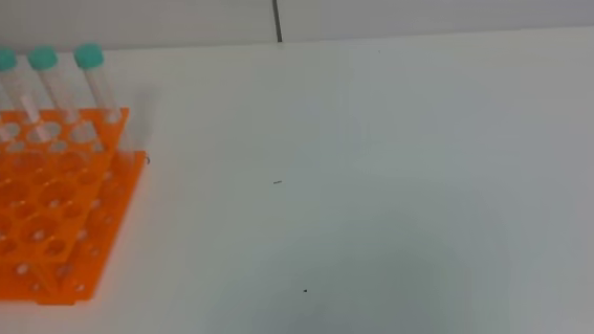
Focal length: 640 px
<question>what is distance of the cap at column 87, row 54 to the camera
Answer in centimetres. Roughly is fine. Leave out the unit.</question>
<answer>41</answer>
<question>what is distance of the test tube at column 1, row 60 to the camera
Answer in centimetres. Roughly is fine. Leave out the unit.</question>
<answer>41</answer>
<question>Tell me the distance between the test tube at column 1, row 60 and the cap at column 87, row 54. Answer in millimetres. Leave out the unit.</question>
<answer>54</answer>
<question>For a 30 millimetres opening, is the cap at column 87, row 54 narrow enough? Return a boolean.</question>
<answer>true</answer>
